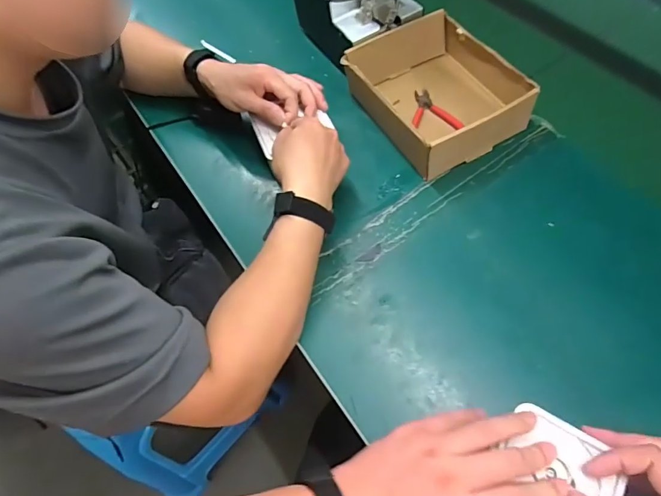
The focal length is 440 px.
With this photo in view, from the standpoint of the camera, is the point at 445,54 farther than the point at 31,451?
No

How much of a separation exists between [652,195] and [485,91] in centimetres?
25.5

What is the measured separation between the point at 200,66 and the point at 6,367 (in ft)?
1.363

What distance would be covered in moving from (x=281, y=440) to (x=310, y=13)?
3.187ft

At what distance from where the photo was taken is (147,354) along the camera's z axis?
393 mm

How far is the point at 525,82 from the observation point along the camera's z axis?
554 mm

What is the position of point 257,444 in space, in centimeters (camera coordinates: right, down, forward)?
(-17.8, 48.7, 112.9)

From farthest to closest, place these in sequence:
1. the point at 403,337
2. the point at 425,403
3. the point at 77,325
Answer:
the point at 403,337
the point at 425,403
the point at 77,325

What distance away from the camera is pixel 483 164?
0.576m

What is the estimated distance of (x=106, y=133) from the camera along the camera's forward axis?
0.818 metres

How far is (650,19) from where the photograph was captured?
29.34 inches

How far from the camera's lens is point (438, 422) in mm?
366

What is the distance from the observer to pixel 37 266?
337 millimetres

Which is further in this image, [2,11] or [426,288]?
[426,288]

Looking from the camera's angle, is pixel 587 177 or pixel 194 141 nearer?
pixel 587 177

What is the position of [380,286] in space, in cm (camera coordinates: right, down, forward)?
(5.9, 4.5, 51.1)

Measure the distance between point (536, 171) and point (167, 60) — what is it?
0.525 meters

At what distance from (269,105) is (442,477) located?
1.521 ft

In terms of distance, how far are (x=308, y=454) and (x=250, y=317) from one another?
0.329 m

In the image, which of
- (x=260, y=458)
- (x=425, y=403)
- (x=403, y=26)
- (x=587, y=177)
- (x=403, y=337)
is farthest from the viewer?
(x=260, y=458)

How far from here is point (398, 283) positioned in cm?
51.2

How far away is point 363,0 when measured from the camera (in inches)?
24.20

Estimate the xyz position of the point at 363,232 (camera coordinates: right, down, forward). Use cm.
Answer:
(4.2, -1.9, 55.1)
